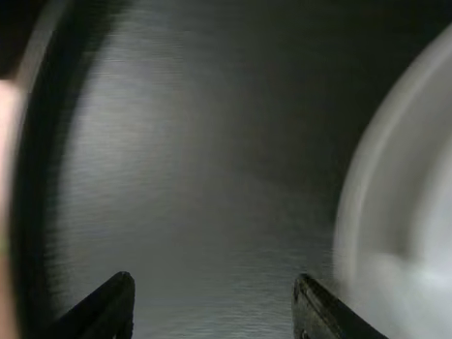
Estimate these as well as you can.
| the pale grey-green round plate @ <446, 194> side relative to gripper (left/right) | right |
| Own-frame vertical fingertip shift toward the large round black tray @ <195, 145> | up |
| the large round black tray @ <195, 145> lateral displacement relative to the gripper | left: 0.8 centimeters |
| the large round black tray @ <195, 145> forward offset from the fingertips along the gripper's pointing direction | 6.6 centimeters |
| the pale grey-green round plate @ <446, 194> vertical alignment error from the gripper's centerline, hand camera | up: 2.1 centimeters |
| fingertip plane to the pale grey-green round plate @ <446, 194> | 2.1 centimeters |
